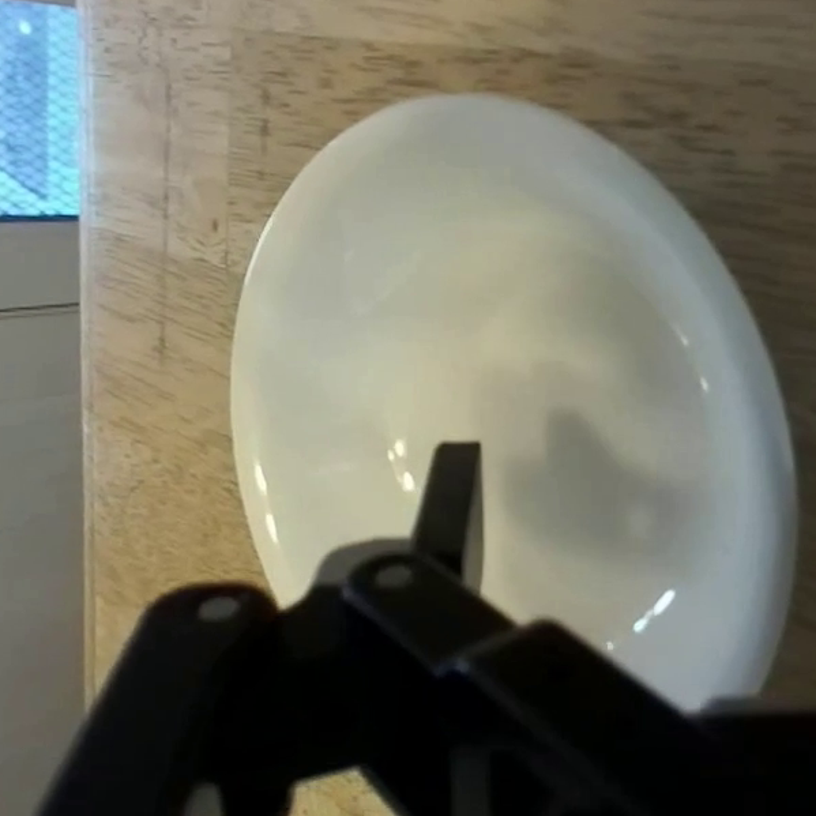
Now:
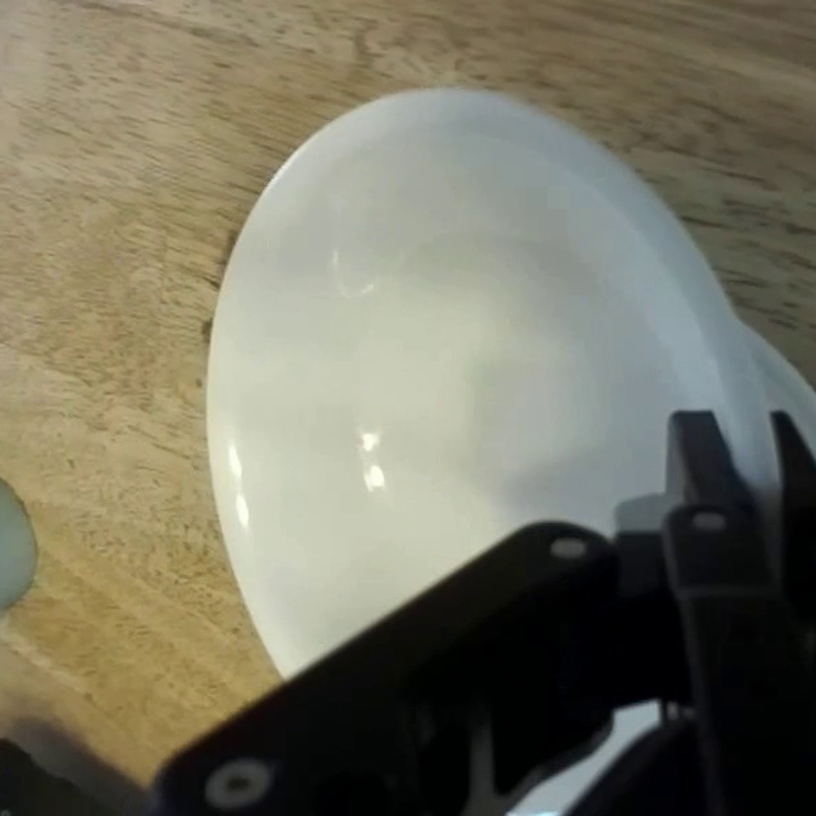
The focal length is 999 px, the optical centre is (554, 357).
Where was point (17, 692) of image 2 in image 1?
out of view
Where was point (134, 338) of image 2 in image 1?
hidden
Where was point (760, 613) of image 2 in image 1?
on the gripper
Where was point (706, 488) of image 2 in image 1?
on the gripper
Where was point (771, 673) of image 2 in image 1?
on the gripper
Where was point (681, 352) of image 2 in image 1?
moved
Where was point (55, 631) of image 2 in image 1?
out of view
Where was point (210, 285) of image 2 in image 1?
hidden
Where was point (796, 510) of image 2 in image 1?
on the gripper
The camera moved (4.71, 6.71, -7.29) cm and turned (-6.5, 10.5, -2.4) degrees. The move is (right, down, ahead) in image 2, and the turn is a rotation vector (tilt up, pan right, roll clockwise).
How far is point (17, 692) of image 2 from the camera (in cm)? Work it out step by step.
Match in image 1: out of view, so can't triangulate
Depth by eye: about 40.4 cm
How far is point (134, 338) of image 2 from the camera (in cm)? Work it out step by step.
Match in image 1: hidden, so can't triangulate
Depth by eye: about 32.9 cm
